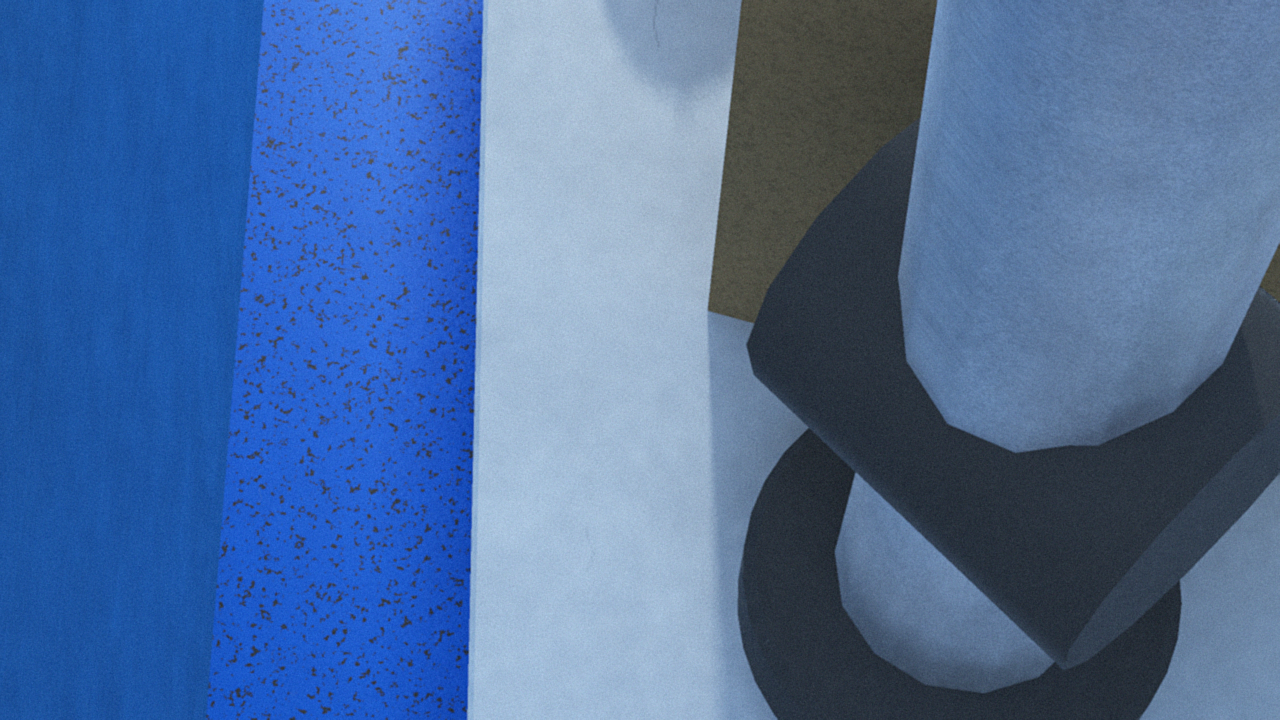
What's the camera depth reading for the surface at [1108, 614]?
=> Around 562 mm.
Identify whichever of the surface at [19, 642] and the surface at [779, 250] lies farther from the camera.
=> The surface at [19, 642] is further.
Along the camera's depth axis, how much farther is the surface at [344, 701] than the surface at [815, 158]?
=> Close to 760 mm.
